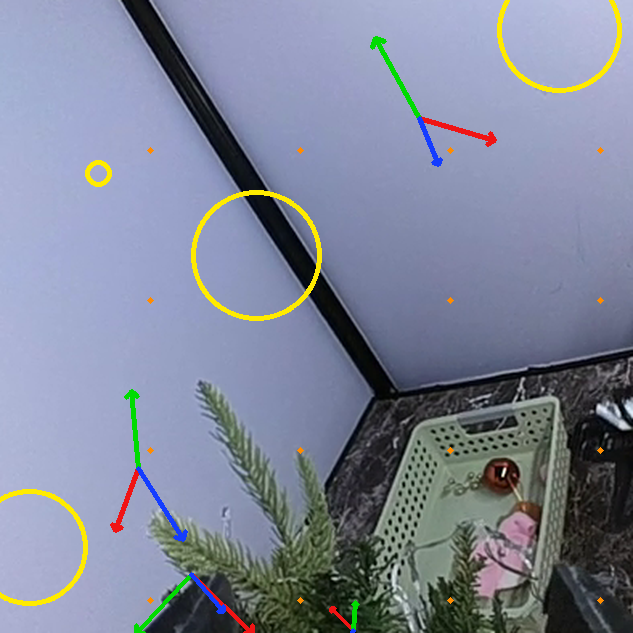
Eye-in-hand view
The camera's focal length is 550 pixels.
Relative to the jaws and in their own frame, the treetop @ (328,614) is 0.02 metres to the left, 0.09 metres down and 0.06 metres forward.
